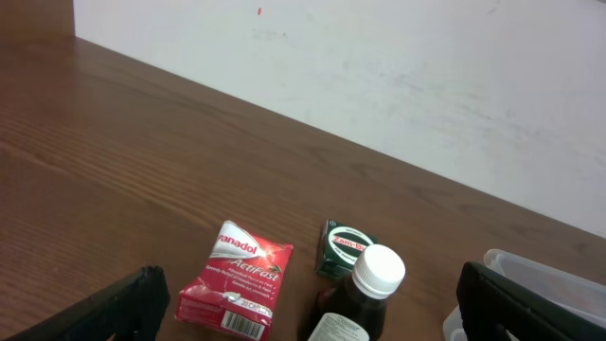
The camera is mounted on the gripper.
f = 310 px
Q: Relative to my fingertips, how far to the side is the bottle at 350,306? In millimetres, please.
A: right: 31
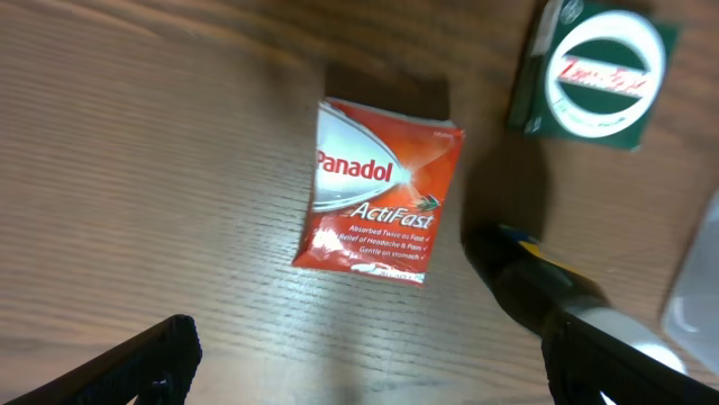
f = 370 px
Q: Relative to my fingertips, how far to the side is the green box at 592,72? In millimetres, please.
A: right: 114
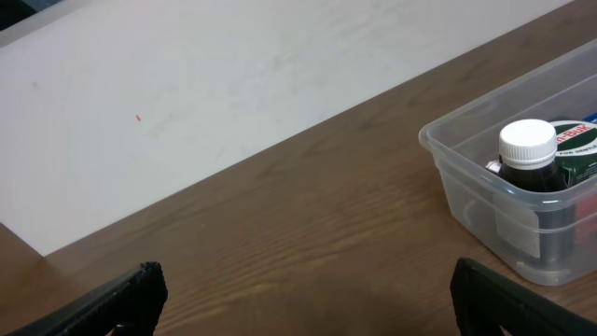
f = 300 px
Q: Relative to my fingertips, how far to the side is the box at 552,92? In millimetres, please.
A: right: 244
